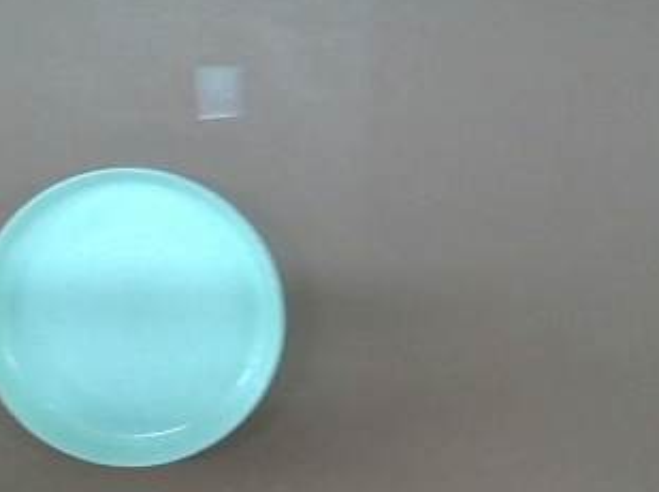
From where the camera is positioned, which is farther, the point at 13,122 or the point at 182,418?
the point at 182,418

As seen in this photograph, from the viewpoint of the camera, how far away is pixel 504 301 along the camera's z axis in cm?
53.7

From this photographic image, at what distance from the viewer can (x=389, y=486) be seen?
54.0cm

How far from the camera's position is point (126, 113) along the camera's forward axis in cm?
48.7

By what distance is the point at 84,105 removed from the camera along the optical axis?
483mm

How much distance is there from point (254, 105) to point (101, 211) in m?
0.112

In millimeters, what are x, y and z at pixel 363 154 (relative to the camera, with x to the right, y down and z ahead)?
(19, -55, 512)

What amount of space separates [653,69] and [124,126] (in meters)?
0.323

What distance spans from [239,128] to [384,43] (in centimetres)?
10.0

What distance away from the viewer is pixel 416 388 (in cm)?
53.5

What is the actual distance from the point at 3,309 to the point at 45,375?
0.160 feet

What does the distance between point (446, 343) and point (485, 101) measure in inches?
5.98

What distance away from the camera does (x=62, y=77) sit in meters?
0.479

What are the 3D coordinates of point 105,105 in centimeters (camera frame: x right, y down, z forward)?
(-13.3, -8.3, 48.5)

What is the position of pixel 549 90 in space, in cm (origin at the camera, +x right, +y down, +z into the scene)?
(13.1, -9.4, 52.4)

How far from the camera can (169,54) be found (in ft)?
1.597

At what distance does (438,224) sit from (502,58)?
0.347ft

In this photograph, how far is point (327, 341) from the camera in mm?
522

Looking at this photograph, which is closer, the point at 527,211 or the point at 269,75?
the point at 269,75

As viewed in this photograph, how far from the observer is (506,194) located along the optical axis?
52.8 centimetres
